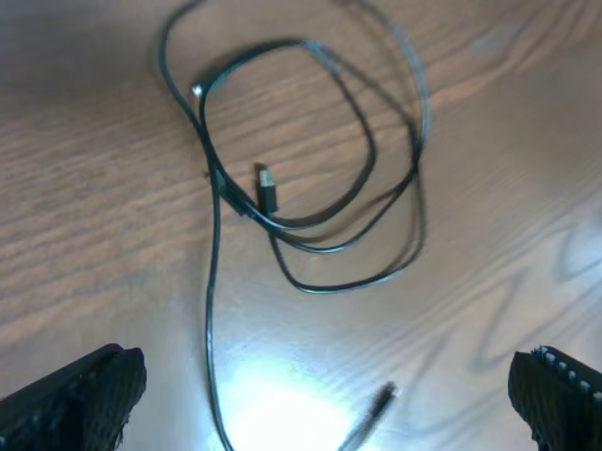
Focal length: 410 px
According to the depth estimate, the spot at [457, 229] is 38 cm from the camera.
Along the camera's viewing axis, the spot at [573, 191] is 43 cm out.
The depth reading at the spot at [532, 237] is 41 cm.
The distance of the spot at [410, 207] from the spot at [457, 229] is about 6 cm.
